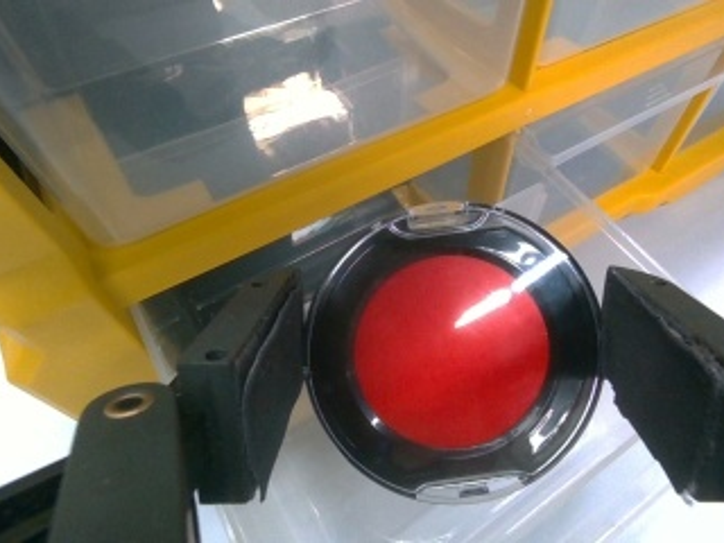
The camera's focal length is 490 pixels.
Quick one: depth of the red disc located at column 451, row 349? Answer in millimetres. approximately 84 mm
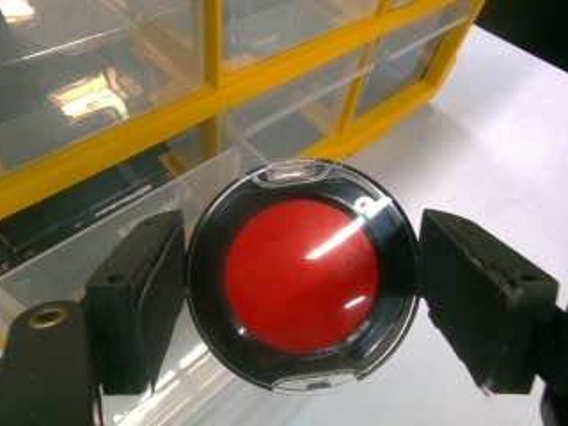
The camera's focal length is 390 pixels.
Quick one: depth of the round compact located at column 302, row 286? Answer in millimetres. approximately 88 mm
